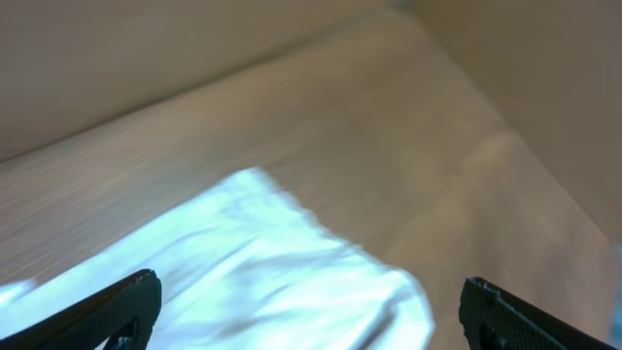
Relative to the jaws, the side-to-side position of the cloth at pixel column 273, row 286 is 2.0 in left.
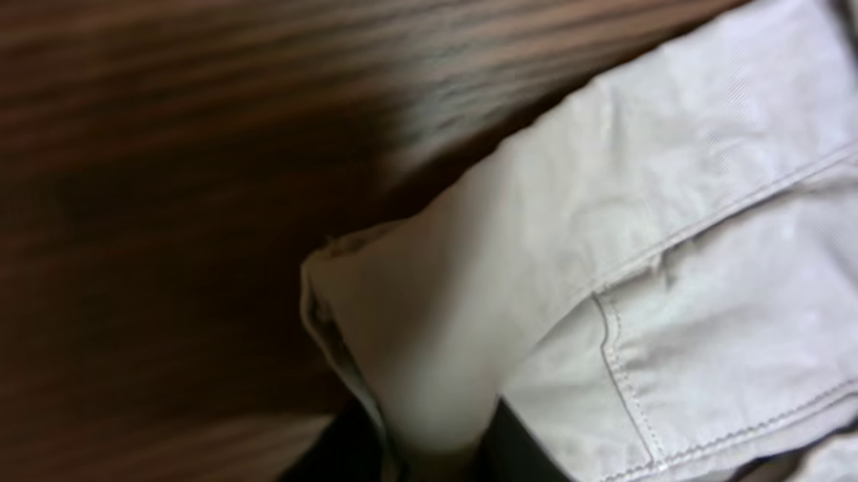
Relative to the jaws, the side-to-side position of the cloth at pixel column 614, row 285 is 1.7 in right.
